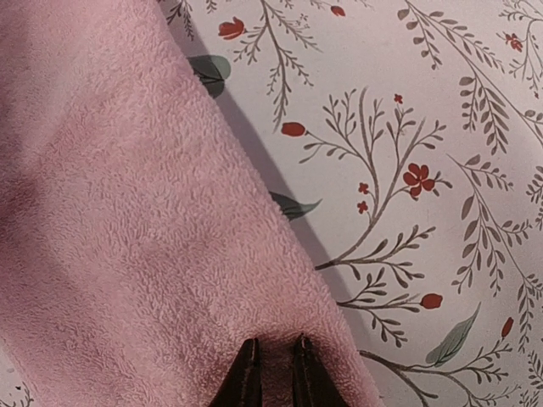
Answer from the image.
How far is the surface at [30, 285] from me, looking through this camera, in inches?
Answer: 3.7 in
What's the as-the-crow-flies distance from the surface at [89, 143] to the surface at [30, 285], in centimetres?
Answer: 7.0 cm
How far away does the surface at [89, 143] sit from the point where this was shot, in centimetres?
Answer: 9.7 cm
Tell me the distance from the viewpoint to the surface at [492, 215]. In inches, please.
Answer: 3.9 in
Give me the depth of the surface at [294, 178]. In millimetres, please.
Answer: 100 mm
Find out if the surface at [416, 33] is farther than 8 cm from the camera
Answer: yes
